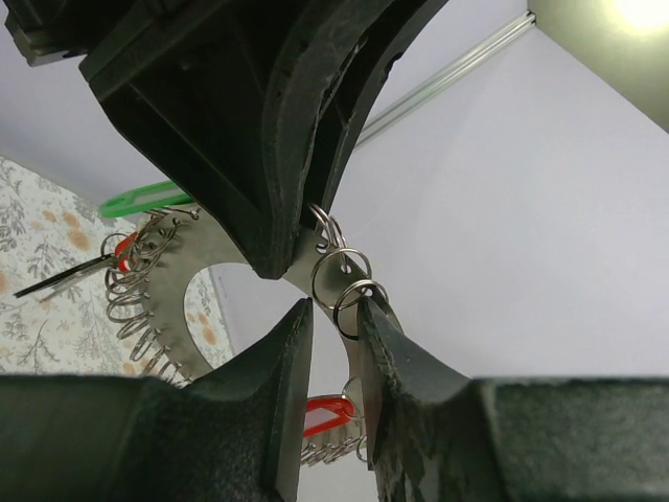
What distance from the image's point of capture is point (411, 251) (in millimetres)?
828

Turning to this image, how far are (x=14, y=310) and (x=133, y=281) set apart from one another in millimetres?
452

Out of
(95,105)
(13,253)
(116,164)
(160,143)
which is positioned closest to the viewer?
(160,143)

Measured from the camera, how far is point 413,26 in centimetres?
10.0

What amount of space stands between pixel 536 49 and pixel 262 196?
3.199 ft

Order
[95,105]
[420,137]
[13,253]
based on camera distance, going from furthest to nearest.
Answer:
[420,137]
[95,105]
[13,253]

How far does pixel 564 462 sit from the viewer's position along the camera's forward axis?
30 mm

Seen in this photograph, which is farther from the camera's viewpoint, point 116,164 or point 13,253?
point 116,164

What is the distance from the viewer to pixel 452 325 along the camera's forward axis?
0.74m

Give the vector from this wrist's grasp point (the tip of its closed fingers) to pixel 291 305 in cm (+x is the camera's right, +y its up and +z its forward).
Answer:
(-10.3, -9.2, 75.2)

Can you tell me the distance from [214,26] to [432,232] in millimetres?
774

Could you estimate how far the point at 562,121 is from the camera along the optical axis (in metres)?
0.79

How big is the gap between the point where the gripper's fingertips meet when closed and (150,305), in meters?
0.09

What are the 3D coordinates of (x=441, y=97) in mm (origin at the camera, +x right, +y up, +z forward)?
(237, 362, 933)

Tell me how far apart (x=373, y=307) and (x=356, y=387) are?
0.04 metres

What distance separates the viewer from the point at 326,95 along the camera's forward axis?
0.10m

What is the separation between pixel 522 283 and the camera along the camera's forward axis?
716mm

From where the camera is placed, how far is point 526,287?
2.335ft

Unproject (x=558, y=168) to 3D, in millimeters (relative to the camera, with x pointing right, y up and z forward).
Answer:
(413, 163, 760)

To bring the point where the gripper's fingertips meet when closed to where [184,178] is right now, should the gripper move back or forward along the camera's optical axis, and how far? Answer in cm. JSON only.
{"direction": "back", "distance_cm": 1.9}

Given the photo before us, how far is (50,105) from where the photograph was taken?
2.174 feet

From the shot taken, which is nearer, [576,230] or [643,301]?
[643,301]

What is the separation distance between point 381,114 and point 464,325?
52.6 centimetres

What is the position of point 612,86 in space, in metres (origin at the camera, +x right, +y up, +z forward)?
(0.570, 0.352, 0.841)

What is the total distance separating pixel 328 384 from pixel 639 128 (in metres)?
0.74

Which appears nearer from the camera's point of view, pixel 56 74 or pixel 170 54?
pixel 170 54

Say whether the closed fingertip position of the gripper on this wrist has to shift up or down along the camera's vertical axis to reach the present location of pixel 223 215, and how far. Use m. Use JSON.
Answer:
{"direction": "up", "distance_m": 0.032}
